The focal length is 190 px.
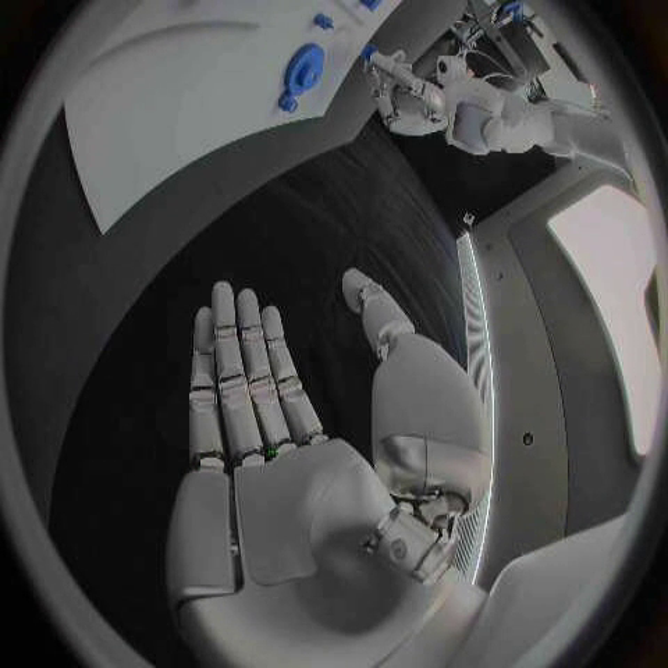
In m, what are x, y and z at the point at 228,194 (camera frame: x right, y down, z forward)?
(-0.160, -0.179, 0.246)

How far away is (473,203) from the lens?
1937 millimetres

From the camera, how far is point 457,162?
168.7cm

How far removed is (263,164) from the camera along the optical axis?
0.272 m

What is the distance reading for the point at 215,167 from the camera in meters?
0.174

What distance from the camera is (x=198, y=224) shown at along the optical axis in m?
0.224

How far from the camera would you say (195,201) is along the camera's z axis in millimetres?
184

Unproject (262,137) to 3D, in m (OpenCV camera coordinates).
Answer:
(-0.097, -0.229, 0.207)

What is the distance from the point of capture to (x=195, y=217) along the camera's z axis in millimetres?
207

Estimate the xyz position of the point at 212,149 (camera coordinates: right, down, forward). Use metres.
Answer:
(-0.130, -0.165, 0.147)

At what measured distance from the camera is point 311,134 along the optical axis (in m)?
0.322

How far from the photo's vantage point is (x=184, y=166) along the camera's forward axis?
0.421ft
